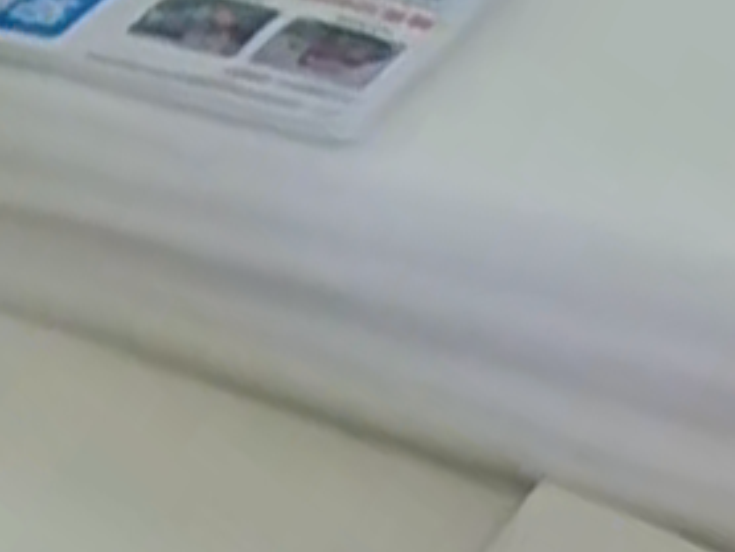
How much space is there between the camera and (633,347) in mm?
466

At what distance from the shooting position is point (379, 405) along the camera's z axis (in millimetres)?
517

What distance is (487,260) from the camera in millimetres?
474

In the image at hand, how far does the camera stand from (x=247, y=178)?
1.614 feet

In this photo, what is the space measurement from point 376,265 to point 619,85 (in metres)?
0.35

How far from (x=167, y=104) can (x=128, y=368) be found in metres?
0.10

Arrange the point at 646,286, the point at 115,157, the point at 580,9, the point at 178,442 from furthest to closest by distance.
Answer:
the point at 580,9 > the point at 178,442 > the point at 115,157 > the point at 646,286

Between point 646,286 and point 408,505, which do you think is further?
point 408,505

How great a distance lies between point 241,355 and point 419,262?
7.5 cm

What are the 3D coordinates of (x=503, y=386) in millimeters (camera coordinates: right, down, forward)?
(37, 30, 490)

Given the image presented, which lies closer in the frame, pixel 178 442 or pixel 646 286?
pixel 646 286

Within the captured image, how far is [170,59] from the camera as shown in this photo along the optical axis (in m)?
0.50

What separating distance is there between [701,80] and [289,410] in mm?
321

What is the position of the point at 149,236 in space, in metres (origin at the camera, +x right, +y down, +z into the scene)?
(-0.062, -0.011, 0.518)

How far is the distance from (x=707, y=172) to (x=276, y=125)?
0.39 m

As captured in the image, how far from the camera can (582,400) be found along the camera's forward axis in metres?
0.48

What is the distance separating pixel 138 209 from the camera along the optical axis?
1.684 ft

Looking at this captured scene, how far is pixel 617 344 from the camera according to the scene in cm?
46.8

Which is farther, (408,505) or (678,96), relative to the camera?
(678,96)

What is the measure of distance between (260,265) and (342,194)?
4.0 cm

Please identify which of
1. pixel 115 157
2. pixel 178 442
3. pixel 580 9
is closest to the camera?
pixel 115 157

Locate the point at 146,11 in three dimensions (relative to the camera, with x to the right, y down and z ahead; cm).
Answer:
(-6.4, -7.6, 52.2)

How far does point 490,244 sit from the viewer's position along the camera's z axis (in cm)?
47.1
